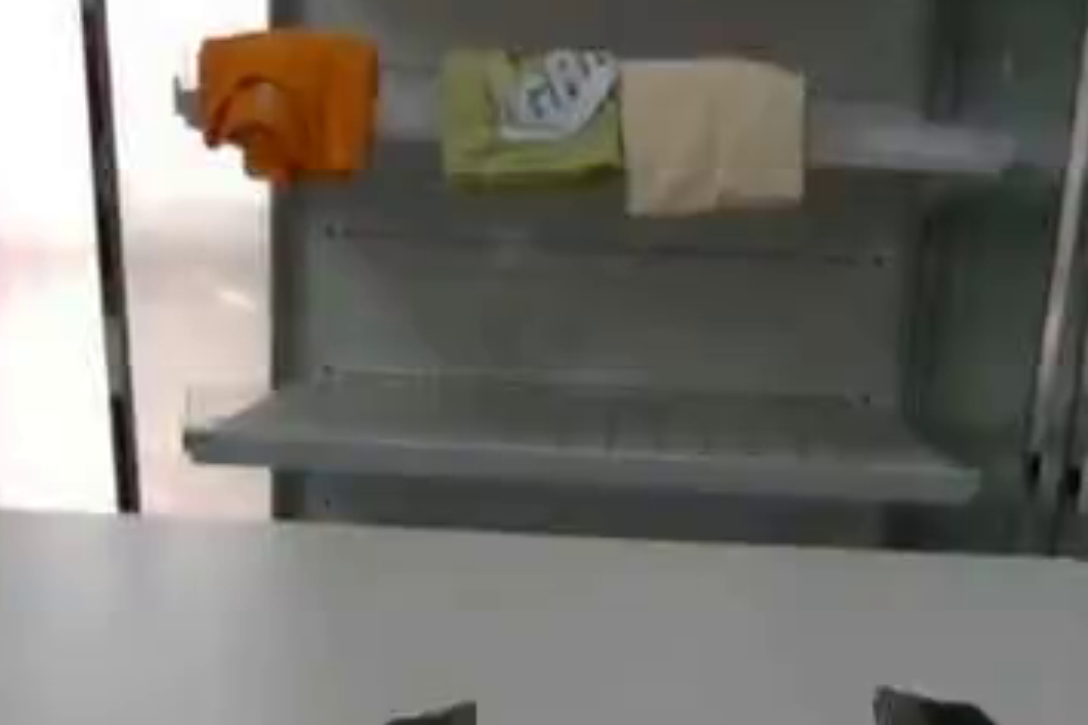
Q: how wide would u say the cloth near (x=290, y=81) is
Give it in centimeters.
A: 18.7 cm or so.
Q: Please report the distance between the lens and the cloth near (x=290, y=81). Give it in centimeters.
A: Approximately 104.3 cm.
